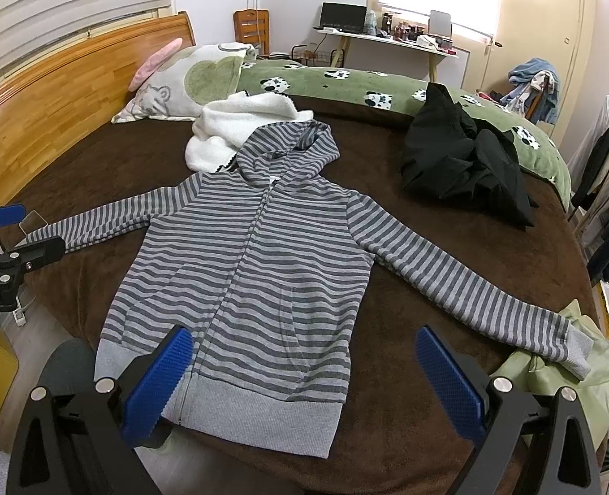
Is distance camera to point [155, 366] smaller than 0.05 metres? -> no
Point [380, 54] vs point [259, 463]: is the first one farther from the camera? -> yes
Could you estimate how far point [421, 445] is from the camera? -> 0.26 metres
